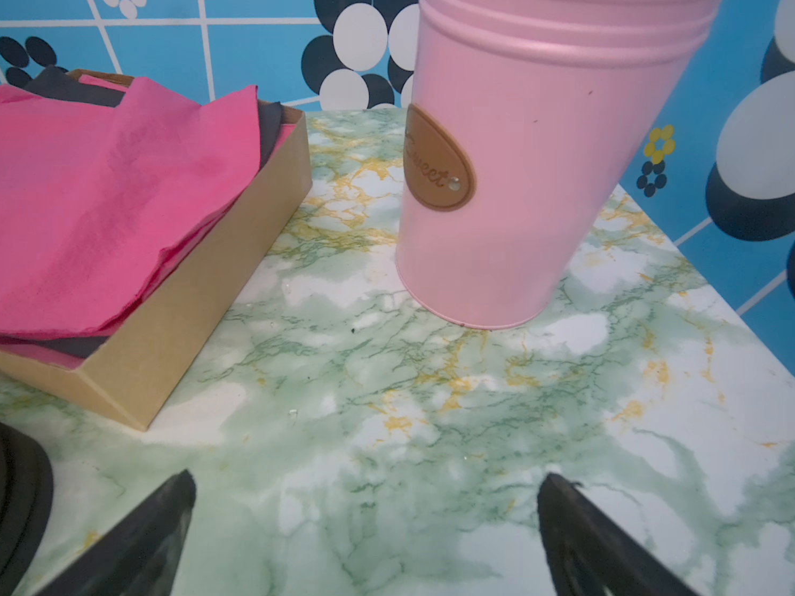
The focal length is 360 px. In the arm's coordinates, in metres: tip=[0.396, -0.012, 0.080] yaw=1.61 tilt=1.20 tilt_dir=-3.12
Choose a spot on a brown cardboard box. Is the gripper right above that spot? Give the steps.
Brown cardboard box: pixel (123, 381)
Spot straight below the gripper: (356, 541)
Offset right in the image ≈ -0.098 m
Offset up in the image ≈ 0.048 m
Image right, in the arm's axes = (cos(yaw), sin(yaw)) = (cos(1.61), sin(1.61)) = (-0.039, 0.999)
Image up, in the arm's axes = (-sin(yaw), cos(yaw)) = (-0.999, -0.039)
Move = offset right × image right + offset up × image up = -0.098 × (-0.039, 0.999) + 0.048 × (-0.999, -0.039) = (-0.044, -0.100) m
New position = tip + move = (0.396, -0.012) + (-0.044, -0.100) = (0.352, -0.112) m
Length of the move = √((-0.044)² + (-0.100)²) = 0.109 m
Lined up (within 0.02 m)? 0.109 ≥ 0.02, so no
